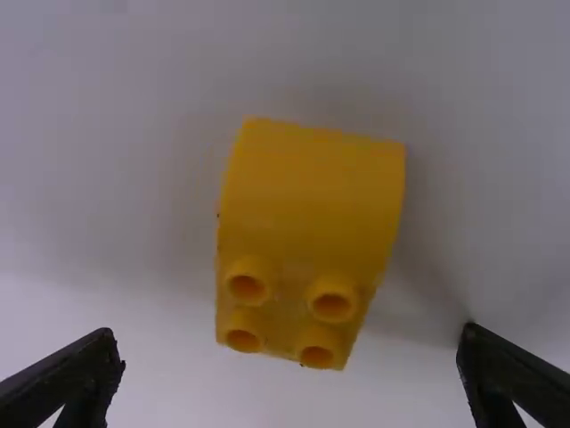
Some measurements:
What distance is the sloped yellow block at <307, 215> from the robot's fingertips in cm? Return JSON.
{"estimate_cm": 5.0}
